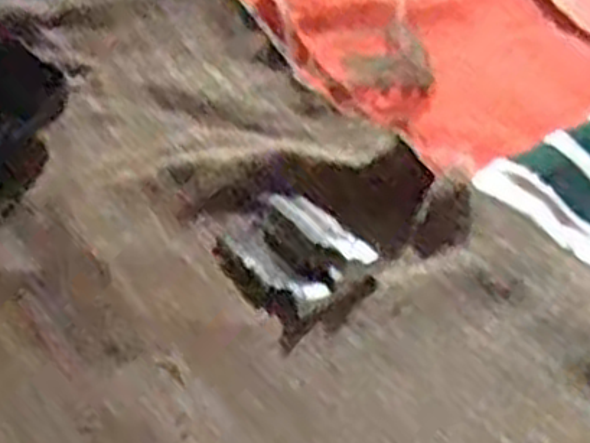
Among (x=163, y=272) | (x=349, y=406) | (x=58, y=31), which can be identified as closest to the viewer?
(x=349, y=406)

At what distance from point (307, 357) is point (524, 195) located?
0.395ft

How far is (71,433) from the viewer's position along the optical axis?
36.5 cm

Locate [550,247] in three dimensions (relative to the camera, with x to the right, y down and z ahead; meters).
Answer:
(0.102, 0.010, 0.427)

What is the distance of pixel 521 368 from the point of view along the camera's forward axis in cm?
38.9

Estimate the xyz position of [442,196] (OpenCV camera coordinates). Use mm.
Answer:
(61, -10, 440)

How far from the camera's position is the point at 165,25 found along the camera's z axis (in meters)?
0.517

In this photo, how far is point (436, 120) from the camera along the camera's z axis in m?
0.490

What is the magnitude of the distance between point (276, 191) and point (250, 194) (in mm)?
11

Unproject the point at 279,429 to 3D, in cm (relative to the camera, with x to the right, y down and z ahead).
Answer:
(-0.6, 7.2, 37.2)

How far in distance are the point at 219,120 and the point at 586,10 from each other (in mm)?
214

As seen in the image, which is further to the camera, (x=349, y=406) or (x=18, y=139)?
(x=18, y=139)

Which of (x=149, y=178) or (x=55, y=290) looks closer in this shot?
(x=55, y=290)

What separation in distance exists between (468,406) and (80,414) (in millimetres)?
135

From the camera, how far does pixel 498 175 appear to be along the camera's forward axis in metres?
0.449

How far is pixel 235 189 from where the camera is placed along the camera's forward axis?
0.443 metres

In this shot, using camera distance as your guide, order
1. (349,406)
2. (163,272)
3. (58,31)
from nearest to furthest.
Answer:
(349,406), (163,272), (58,31)

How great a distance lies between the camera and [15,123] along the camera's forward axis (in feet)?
1.504

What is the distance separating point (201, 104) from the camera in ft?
1.589

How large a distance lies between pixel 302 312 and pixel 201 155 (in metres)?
0.093

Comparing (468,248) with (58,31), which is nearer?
(468,248)

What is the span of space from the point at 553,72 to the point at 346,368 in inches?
8.27

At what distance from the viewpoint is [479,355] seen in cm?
39.3
